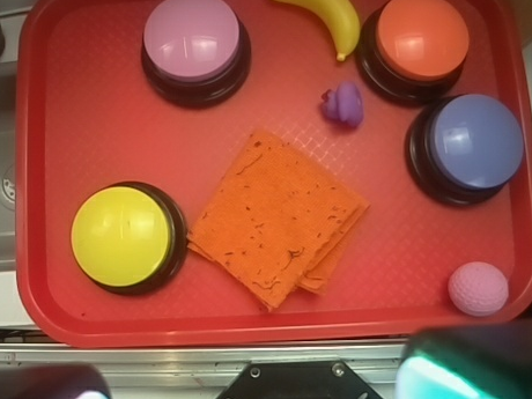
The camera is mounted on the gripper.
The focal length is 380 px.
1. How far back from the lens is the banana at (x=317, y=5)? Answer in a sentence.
That's 12.0in.
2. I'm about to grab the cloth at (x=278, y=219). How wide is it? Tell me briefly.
Approximately 4.3in.
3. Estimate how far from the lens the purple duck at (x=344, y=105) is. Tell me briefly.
Maybe 11.6in.
